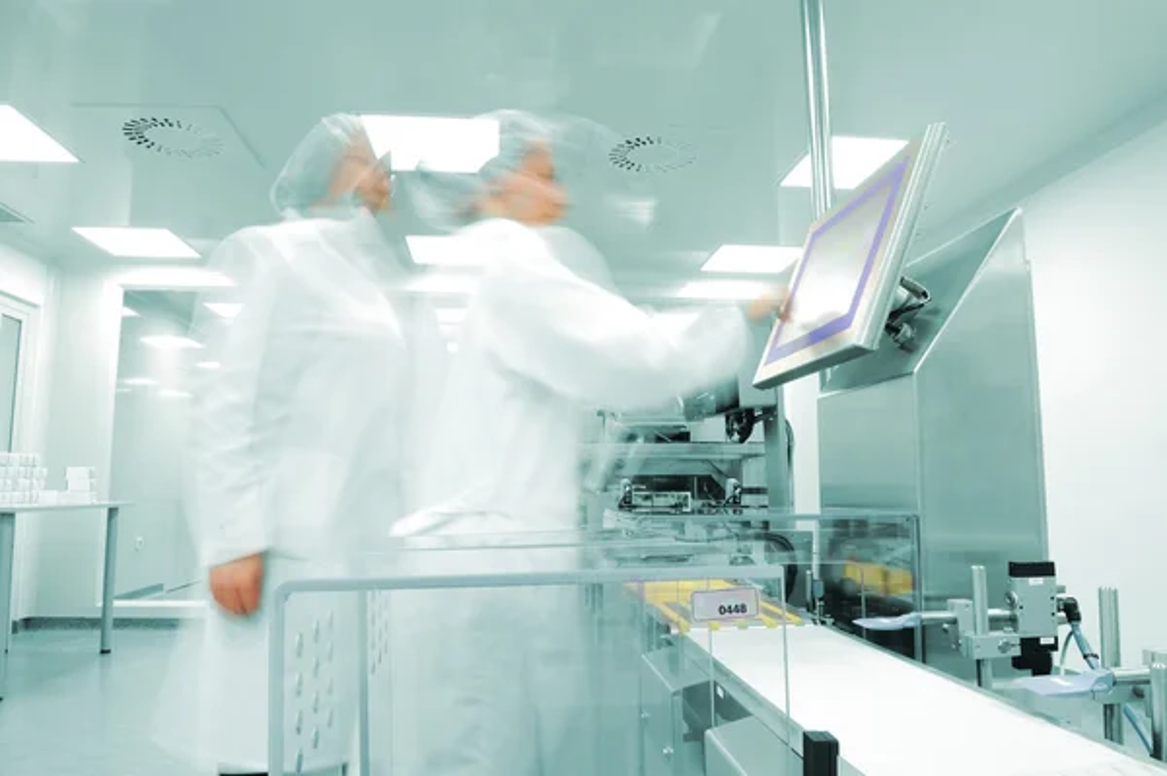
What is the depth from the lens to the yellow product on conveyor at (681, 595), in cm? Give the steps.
Edge pixels: (626, 585), (802, 623)
Physical span across the view: about 14.9 cm
Span in pixels = sqrt((802 - 626)^2 + (623 - 585)^2) = 180 px
Focal length: about 730 px
Depth = focal length * physical span / span in pixels = 730 * 14.9 / 180 = 60.4 cm
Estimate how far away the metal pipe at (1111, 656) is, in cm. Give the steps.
Edge pixels: (1107, 587), (1112, 741)
Physical span across the view: about 17.6 cm
Span in pixels = sqrt((1112 - 1107)^2 + (741 - 587)^2) = 154 px
Depth = focal length * physical span / span in pixels = 730 * 17.6 / 154 = 83.4 cm
